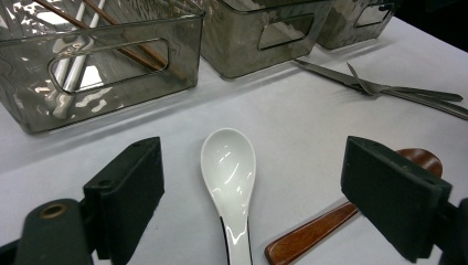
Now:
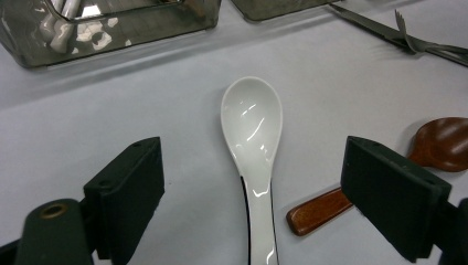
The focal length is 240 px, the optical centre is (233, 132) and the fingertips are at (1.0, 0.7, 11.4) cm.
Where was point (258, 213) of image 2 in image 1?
[236, 250]
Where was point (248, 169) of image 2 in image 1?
[227, 210]
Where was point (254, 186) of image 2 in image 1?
[232, 224]
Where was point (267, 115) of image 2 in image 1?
[242, 160]
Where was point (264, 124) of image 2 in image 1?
[239, 168]
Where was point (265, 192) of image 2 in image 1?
[243, 230]
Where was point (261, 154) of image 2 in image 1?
[237, 195]
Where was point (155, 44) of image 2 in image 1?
[143, 105]
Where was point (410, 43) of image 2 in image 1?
[364, 86]
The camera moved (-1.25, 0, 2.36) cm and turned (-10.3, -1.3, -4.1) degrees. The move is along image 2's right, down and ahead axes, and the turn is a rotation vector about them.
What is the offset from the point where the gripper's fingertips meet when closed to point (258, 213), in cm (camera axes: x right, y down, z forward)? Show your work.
Same point in image 1: (236, 250)
Lens distortion: small
With the camera's turn undone = (236, 250) rotated by (10.3, 1.3, 4.1) degrees = (235, 200)
Parallax in x = 235 − 258 = -23 px
Pixels from centre = 235 − 233 = 2 px
Depth = (focal length × move right − pixels from centre × move ahead) / parallax = (240 × (-1.25) − 2 × 2.36) / (-23) = (-300 − 4.72) / (-23) = -304.72 / (-23) = 13.2 cm
Right of the camera = (x − centre x) × depth / focal length = (258 − 233) × 13.2 / 240 = 1.4 cm
Down from the camera = (y − centre y) × depth / focal length = (213 − 132) × 13.2 / 240 = 4.5 cm
From the fingertips = (right, down, depth) − fingertips = (1.4, 4.5, 13.2) − (1.0, 0.7, 11.4) = (0.4, 3.8, 1.8) cm
Would the fingertips close on that exact spot? no
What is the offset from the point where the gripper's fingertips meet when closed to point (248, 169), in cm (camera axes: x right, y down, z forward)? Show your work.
Same point in image 1: (227, 210)
Lens distortion: small
With the camera's turn undone = (227, 210) rotated by (10.3, 1.3, 4.1) degrees = (229, 164)
Parallax in x = 229 − 248 = -19 px
Pixels from centre = 229 − 233 = -4 px
Depth = (focal length × move right − pixels from centre × move ahead) / parallax = (240 × (-1.25) − (-4) × 2.36) / (-19) = (-300 − (-9.44)) / (-19) = -290.56 / (-19) = 15.3 cm
Right of the camera = (x − centre x) × depth / focal length = (248 − 233) × 15.3 / 240 = 1.0 cm
Down from the camera = (y − centre y) × depth / focal length = (169 − 132) × 15.3 / 240 = 2.4 cm
From the fingertips = (right, down, depth) − fingertips = (1.0, 2.4, 15.3) − (1.0, 0.7, 11.4) = (0.0, 1.7, 3.9) cm
Would the fingertips close on that exact spot? no
